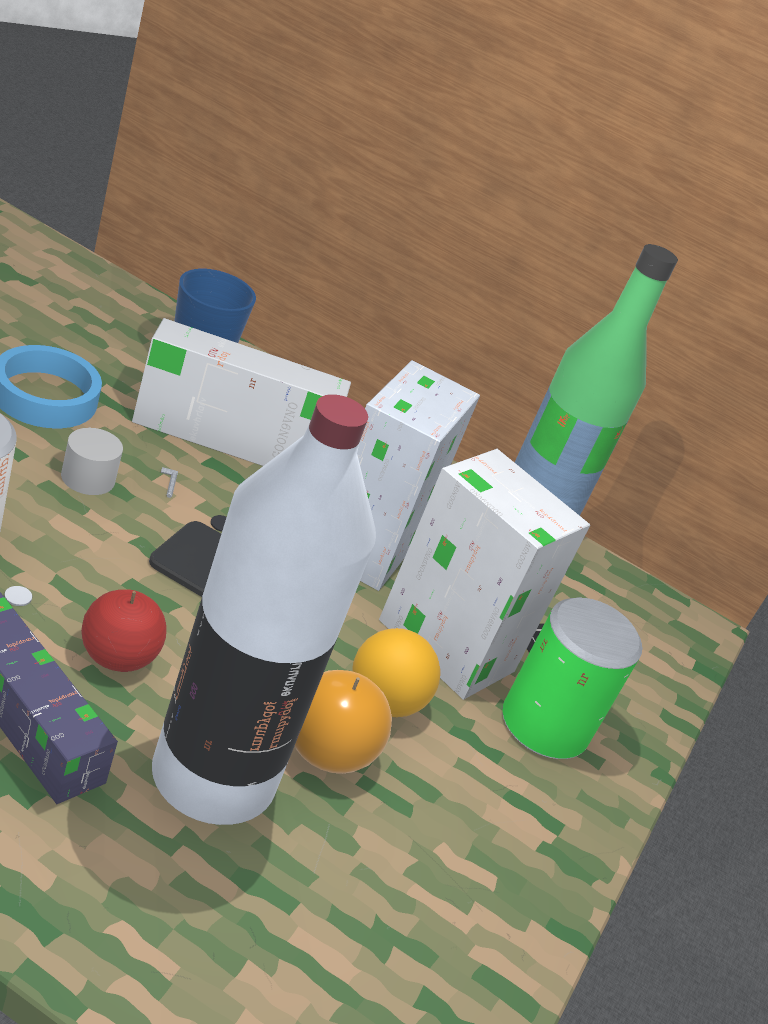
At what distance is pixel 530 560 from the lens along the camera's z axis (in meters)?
0.963

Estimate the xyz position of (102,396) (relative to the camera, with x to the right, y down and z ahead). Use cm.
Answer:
(-25.9, -10.6, 121.8)

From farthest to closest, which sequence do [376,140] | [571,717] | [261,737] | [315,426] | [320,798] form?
[376,140]
[571,717]
[320,798]
[261,737]
[315,426]

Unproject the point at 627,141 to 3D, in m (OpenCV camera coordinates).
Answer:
(0.251, -0.383, 1.367)

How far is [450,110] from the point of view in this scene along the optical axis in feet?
4.729

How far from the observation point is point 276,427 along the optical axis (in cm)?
118.4

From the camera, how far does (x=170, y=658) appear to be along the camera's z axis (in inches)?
38.79

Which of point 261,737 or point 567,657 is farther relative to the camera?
point 567,657

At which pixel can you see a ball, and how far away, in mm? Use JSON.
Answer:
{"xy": [400, 669], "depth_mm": 966}

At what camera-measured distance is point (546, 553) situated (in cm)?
97.3

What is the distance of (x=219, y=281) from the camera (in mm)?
1249

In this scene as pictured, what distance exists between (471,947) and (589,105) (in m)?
0.880

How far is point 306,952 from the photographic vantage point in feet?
2.705

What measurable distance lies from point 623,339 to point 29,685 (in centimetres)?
56.4

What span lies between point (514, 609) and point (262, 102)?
31.94 inches

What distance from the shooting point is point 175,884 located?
2.735 feet

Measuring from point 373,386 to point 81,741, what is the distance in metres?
0.871

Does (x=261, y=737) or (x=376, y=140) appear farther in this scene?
(x=376, y=140)
